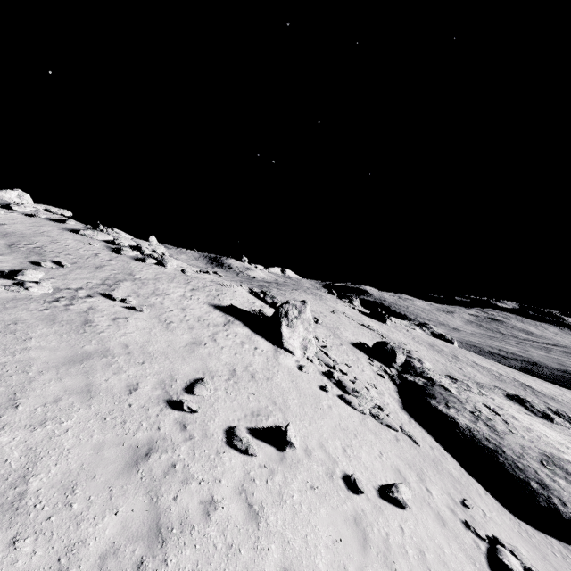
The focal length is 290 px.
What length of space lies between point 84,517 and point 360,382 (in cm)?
1579

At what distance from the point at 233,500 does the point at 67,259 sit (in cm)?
1537

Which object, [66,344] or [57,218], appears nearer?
[66,344]

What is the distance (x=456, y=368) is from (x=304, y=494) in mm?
41292

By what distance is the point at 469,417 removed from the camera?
18531 mm

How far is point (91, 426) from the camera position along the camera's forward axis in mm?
6930

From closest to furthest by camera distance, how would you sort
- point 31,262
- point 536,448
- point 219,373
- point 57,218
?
point 219,373, point 31,262, point 536,448, point 57,218

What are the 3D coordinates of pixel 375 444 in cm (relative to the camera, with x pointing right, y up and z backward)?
(384, -682, -1222)

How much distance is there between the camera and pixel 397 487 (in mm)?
9586

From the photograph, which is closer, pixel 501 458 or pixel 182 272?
pixel 501 458

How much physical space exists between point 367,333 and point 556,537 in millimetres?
27221

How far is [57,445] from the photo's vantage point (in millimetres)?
6168

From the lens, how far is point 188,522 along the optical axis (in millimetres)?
5797

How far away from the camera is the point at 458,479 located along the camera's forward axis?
42.7ft

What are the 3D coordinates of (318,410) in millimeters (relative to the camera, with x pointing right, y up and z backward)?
(1465, -5488, -12500)

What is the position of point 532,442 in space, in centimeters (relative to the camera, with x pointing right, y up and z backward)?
(1518, -963, -1756)

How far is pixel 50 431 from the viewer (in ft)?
21.0

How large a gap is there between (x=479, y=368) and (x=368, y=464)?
4541cm

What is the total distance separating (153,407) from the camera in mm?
8336

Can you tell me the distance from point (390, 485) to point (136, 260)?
19.6 meters

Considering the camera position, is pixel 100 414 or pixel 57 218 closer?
pixel 100 414

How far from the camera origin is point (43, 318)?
10.2m

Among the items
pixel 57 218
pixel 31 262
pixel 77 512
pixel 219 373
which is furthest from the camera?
pixel 57 218
